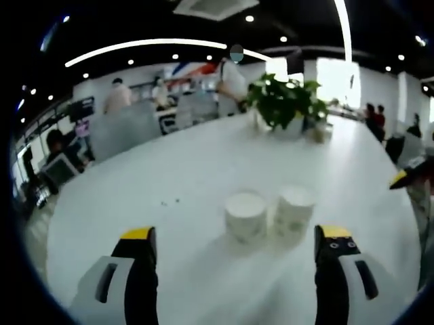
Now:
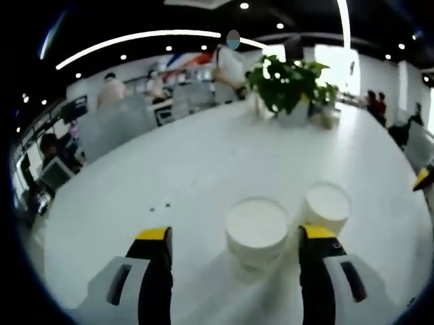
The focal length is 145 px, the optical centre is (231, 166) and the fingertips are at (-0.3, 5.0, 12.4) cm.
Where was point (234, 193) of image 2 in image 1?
[231, 195]
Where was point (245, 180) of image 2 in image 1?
[241, 184]
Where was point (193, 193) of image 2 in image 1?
[194, 194]
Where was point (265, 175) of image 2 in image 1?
[258, 181]
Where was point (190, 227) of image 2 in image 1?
[189, 221]
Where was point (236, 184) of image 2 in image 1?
[233, 188]
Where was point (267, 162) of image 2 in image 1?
[261, 170]
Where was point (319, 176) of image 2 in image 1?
[310, 184]
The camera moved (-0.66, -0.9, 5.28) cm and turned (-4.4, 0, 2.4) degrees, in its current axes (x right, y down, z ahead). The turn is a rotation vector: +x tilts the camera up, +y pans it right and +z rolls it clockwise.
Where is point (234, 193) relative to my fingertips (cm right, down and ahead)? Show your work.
Match in image 1: (231, 195)
Lens distortion: small
Corrected for the turn = (231, 195) rotated by (4.4, 0, -2.4) degrees = (232, 184)
Parallax in y = 184 - 193 = -9 px, too small to triangulate
Depth by eye ≈ 25.2 cm
Right of the camera ≈ 0.5 cm
Down from the camera ≈ 4.9 cm
Offset = (right, down, depth) - fingertips = (0.5, 4.9, 25.2) - (-0.3, 5.0, 12.4) = (0.8, -0.1, 12.8) cm
Between the fingers? no
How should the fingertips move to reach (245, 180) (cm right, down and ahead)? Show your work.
Match in image 1: (241, 184)
Lens distortion: small
Corrected for the turn = (241, 184) rotated by (4.4, 0, -2.4) degrees = (241, 172)
Parallax in y = 172 - 180 = -8 px, too small to triangulate
Depth by eye ≈ 28.0 cm
Right of the camera = (x - centre x) * depth / focal length = (245 - 231) * 28.0 / 145 = 2.7 cm
Down from the camera = (y - centre y) * depth / focal length = (180 - 166) * 28.0 / 145 = 2.7 cm
Offset = (right, down, depth) - fingertips = (2.7, 2.7, 28.0) - (-0.3, 5.0, 12.4) = (3.0, -2.3, 15.6) cm
Between the fingers? no
